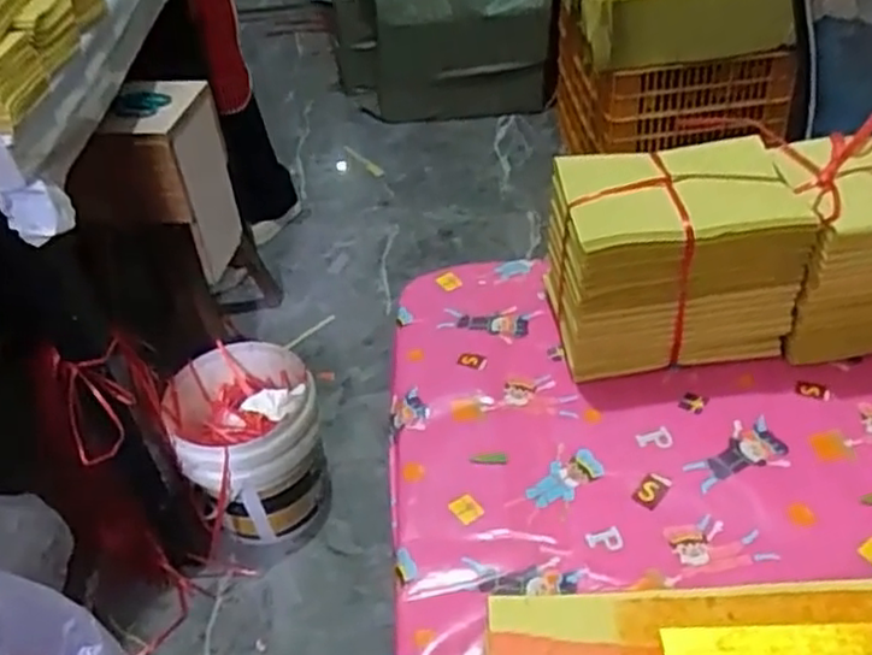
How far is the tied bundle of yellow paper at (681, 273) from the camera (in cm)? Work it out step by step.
Edges: (547, 240), (816, 240)
True span ≈ 21.0 cm
Span in pixels = 816 - 547 = 269 px
Focal length ≈ 820 px
Depth = focal length × true span / span in pixels = 820 × 21.0 / 269 = 64.0 cm
